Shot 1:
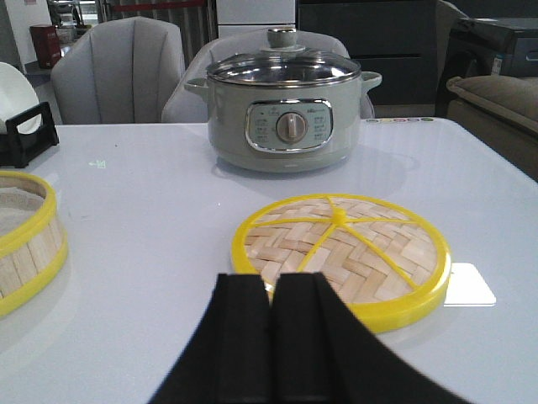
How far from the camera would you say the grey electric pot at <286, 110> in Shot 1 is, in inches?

~21.7 in

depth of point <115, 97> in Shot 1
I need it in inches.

~60.1 in

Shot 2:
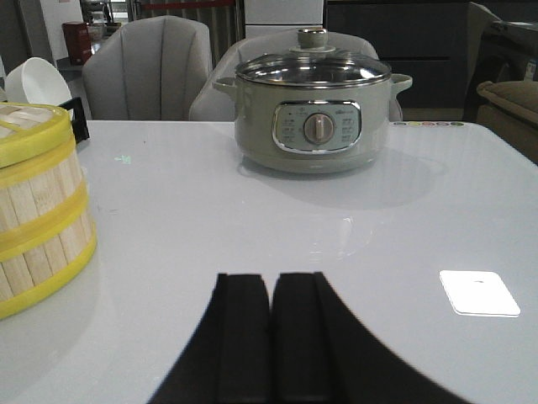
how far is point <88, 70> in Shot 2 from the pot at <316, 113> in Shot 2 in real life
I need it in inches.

~47.3 in

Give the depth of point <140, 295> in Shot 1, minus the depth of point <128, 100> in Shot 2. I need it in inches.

-46.0 in

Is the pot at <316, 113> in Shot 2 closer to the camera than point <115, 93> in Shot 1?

yep

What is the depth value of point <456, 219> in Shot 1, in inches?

~19.9 in

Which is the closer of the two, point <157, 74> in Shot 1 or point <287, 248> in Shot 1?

point <287, 248> in Shot 1

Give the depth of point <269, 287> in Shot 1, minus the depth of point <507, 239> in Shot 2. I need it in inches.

-4.0 in

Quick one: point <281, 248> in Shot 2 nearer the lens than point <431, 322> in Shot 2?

nope

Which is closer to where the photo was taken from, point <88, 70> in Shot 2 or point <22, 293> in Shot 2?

point <22, 293> in Shot 2

